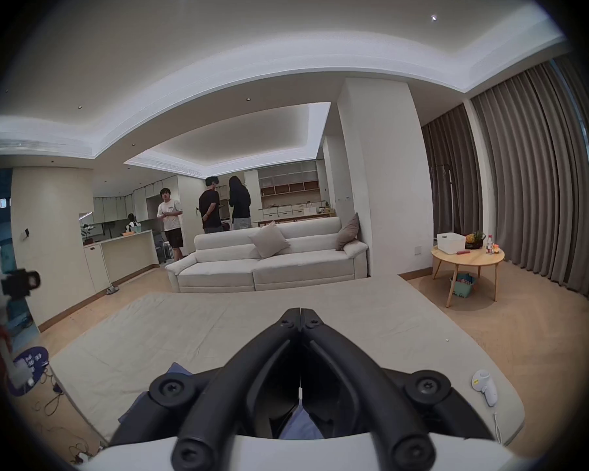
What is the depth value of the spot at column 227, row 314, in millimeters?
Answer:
approx. 911 mm
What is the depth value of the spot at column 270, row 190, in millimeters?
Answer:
approx. 5931 mm
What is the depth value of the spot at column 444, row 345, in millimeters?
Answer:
approx. 432 mm
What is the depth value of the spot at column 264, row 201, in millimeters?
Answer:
approx. 6017 mm
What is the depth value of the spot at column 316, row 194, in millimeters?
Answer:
approx. 5863 mm
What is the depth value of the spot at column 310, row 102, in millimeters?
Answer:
approx. 2098 mm
